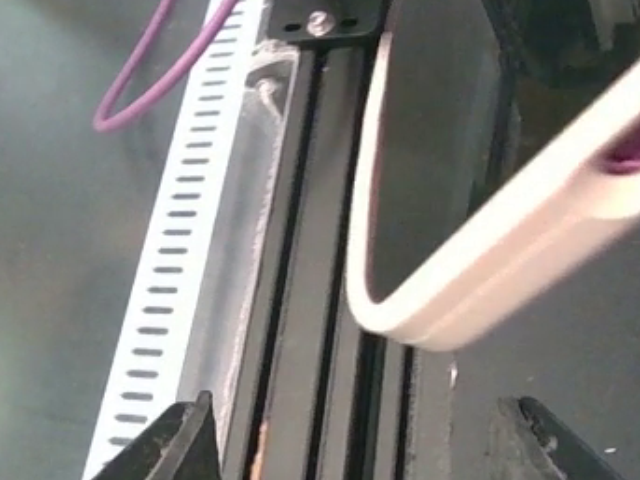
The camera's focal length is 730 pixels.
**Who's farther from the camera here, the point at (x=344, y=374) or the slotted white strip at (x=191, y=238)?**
the slotted white strip at (x=191, y=238)

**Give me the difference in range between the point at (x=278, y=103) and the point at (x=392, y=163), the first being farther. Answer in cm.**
31.5 cm

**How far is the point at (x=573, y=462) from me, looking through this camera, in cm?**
7.7 cm

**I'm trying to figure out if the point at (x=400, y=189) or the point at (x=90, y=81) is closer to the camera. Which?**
the point at (x=400, y=189)

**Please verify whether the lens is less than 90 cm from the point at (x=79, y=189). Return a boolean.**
true

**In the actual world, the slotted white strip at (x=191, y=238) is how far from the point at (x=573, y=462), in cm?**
33.4 cm

